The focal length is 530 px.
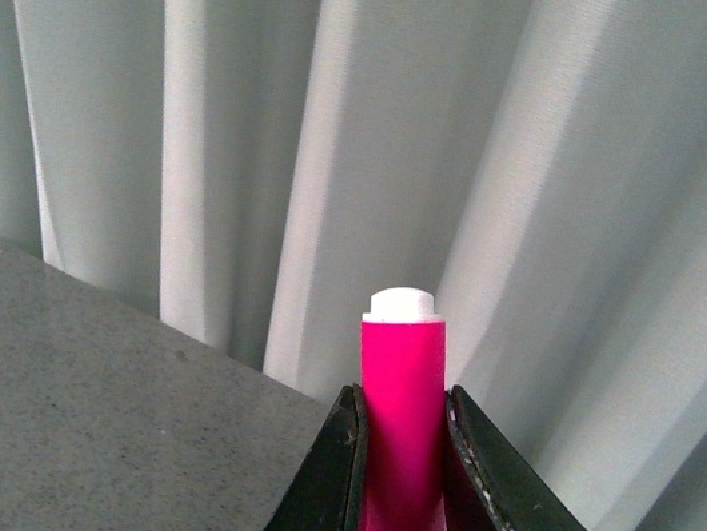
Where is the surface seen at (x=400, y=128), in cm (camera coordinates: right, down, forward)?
(3.0, -8.8, 34.6)

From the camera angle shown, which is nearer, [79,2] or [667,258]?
[667,258]

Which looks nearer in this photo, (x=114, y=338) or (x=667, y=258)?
(x=667, y=258)

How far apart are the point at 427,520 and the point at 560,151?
0.241 m

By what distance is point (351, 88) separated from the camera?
0.317 meters

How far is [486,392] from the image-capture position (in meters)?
0.384

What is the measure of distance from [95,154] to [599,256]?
41.7cm

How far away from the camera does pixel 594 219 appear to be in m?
0.323

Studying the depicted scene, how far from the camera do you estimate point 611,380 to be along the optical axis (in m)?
0.359

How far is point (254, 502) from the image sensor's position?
1.160 feet

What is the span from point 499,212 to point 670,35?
0.389 feet

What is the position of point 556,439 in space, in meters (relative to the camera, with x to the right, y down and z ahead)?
(0.157, 0.134, 0.406)

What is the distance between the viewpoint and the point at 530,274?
33.0cm

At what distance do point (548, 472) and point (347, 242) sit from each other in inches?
9.52

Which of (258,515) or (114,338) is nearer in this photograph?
(258,515)

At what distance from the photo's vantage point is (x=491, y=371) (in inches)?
14.68

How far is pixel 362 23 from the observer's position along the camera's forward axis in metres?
0.297

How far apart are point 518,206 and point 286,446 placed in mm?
245

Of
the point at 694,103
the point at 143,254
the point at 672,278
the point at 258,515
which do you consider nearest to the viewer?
the point at 694,103

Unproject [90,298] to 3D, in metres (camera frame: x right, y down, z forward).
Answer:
(-0.259, 0.032, 0.514)

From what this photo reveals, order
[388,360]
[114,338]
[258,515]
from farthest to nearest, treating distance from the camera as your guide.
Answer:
1. [114,338]
2. [258,515]
3. [388,360]

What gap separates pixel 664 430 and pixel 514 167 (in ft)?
0.625

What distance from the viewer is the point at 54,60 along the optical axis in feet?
1.384
